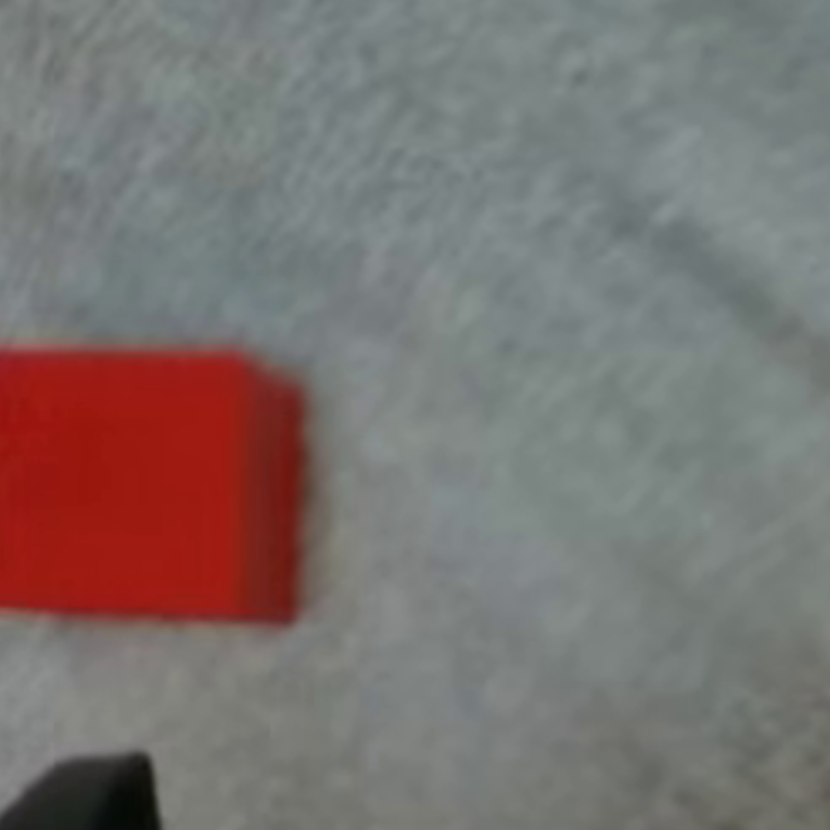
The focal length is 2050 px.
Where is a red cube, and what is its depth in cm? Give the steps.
Location: (136, 470)
Endpoints: (130, 616), (143, 354)
Size in pixels = √((143 - 130)² + (616 - 354)²) = 262 px
True size ≈ 3.9 cm
Depth = focal length · true size / size in pixels = 2050 · 3.9 / 262 = 30.5 cm
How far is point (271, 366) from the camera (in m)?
0.330
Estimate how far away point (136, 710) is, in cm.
32.4
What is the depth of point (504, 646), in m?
0.320
